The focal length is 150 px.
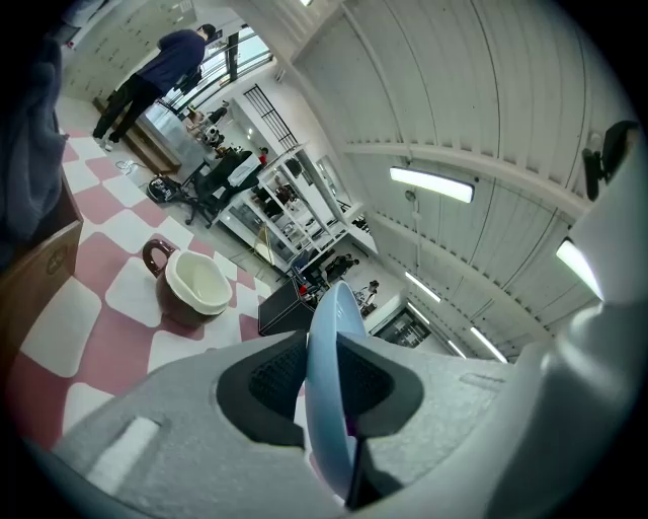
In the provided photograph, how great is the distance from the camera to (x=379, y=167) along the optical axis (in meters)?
2.49

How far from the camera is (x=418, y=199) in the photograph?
223.9cm

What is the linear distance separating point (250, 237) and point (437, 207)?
327.6 cm

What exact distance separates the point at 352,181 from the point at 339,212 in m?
0.85

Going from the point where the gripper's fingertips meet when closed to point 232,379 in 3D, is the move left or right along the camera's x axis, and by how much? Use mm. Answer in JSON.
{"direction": "left", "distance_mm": 44}

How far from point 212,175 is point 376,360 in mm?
1982

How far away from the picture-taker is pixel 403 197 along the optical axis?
2.55m

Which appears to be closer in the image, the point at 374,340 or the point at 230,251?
the point at 374,340

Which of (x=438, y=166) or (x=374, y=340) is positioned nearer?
(x=374, y=340)

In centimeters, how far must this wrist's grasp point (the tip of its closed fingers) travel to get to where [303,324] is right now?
21.5

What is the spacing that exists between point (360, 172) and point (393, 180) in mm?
880

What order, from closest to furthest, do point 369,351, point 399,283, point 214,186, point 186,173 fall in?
point 369,351, point 214,186, point 186,173, point 399,283

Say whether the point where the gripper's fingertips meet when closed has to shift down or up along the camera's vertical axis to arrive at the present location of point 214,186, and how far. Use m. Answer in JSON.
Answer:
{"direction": "up", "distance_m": 0.834}

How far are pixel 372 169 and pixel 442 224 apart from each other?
1.66 m

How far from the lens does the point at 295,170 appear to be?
227.5cm

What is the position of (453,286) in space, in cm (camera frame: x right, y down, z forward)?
(299.5, 66.2, 277.9)

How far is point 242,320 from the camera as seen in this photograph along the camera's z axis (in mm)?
268

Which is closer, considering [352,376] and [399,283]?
[352,376]

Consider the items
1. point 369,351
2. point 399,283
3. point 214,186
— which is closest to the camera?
point 369,351

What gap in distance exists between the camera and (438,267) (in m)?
2.88

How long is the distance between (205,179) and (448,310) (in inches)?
231.86

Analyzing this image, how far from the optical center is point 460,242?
2007 millimetres

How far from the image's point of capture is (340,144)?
266.9 cm

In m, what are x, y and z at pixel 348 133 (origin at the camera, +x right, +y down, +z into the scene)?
(0.551, -2.351, 2.424)

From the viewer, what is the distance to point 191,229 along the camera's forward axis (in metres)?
1.48

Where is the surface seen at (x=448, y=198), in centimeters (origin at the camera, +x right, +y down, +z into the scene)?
(180.7, -82.9, 171.3)

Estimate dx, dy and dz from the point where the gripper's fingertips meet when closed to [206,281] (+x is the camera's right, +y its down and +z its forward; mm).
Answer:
(-178, -17, 88)
